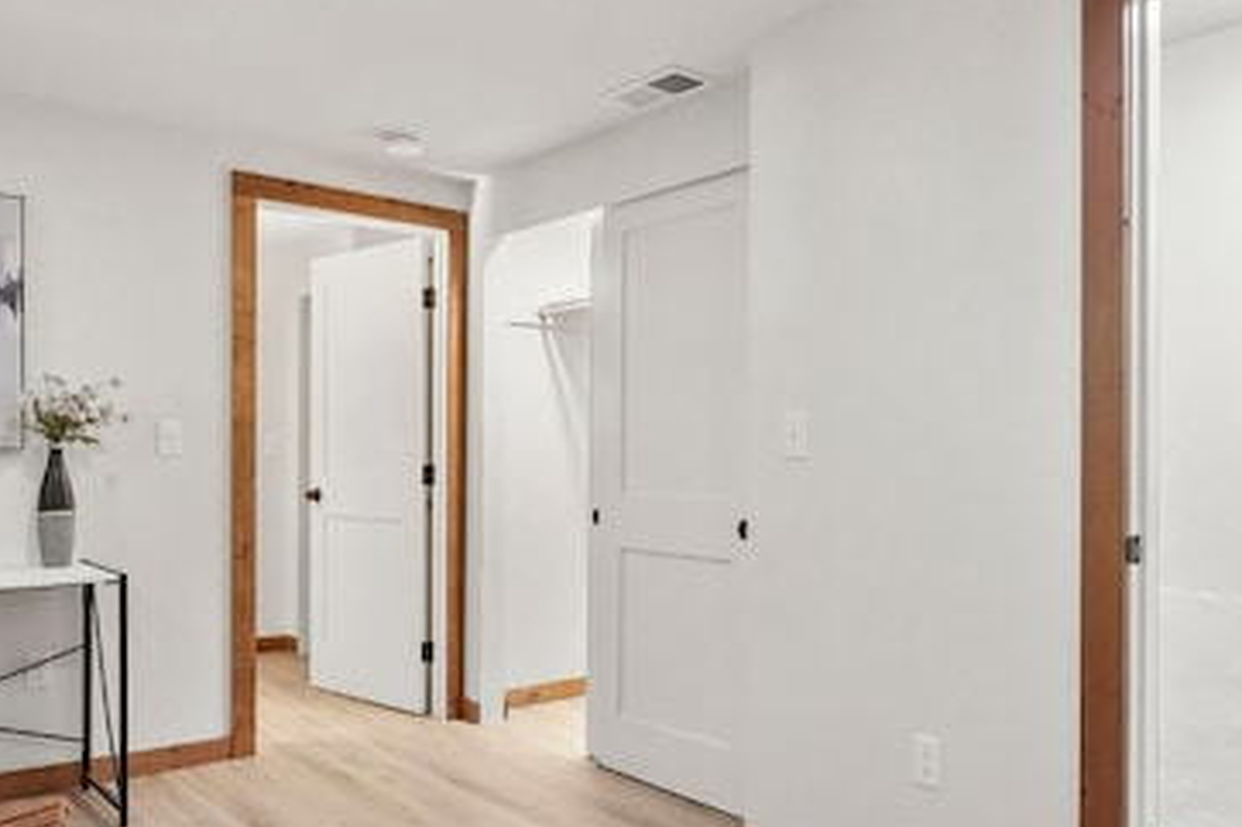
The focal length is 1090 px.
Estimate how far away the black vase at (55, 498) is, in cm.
351.0
